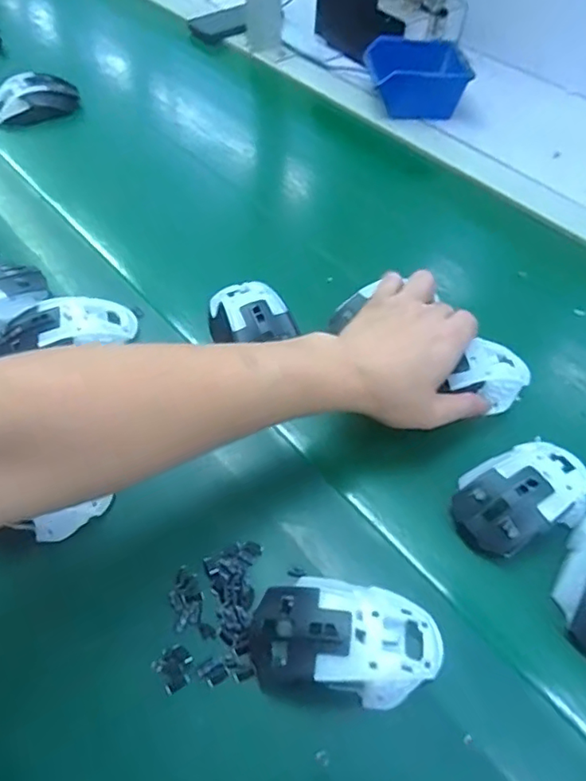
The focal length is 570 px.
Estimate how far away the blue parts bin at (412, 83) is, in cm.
74.1
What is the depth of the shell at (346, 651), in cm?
35.0
